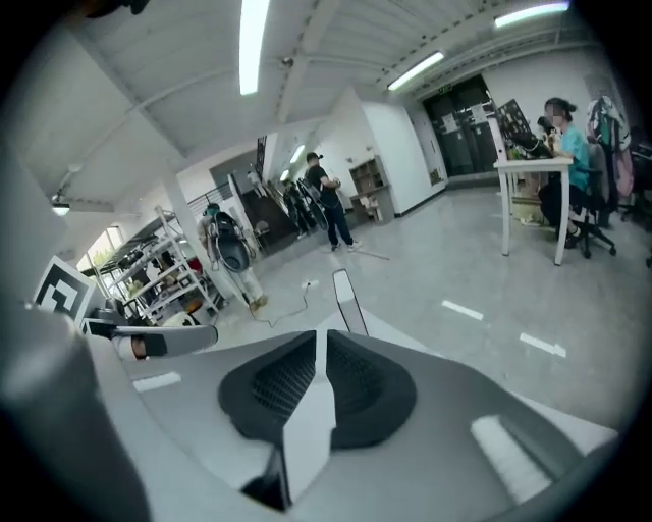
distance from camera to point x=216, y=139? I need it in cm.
222 centimetres from the camera.
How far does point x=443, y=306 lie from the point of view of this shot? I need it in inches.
Looks like 35 inches.
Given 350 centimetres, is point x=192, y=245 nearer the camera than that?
yes
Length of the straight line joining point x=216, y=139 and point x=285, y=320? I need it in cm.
About 343 centimetres apart.
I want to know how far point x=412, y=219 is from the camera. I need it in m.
Depth: 2.60 metres.
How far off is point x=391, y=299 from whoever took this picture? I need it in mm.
Point x=391, y=299 sits about 1186 millimetres away.
